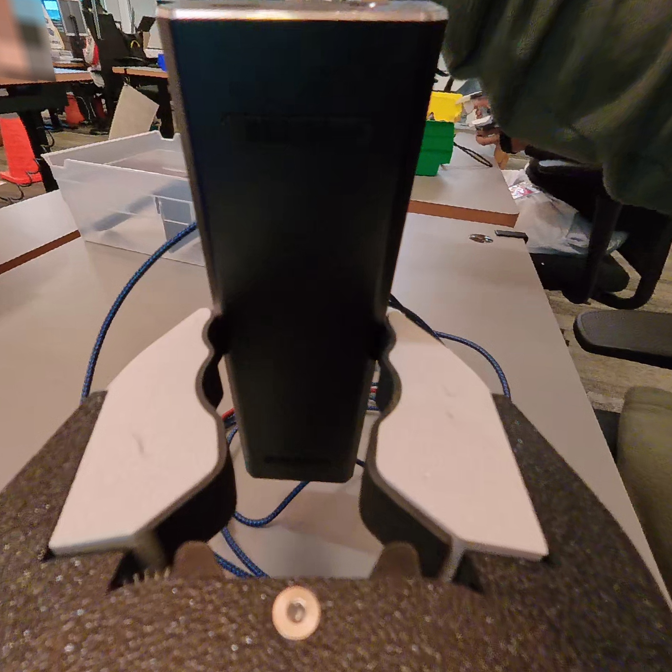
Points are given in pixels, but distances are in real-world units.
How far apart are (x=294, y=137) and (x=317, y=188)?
1.1 centimetres

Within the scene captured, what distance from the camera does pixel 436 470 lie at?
7.3 cm

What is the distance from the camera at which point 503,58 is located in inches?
12.42

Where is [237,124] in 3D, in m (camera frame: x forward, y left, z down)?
(0.078, 0.020, -0.043)

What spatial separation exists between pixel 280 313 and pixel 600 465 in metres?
0.268

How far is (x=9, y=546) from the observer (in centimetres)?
5.4

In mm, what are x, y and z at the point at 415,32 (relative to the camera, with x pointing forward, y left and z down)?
(70, -13, -53)

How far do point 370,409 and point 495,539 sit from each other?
225 mm

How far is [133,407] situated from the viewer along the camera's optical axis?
81mm

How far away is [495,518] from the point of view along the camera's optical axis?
2.60 inches

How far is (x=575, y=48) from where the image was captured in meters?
0.301

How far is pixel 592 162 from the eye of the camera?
356 mm

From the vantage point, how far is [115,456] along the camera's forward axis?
0.229ft

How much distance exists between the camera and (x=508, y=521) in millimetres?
66

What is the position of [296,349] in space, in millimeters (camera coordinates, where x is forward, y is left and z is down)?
(118, 13, 4)
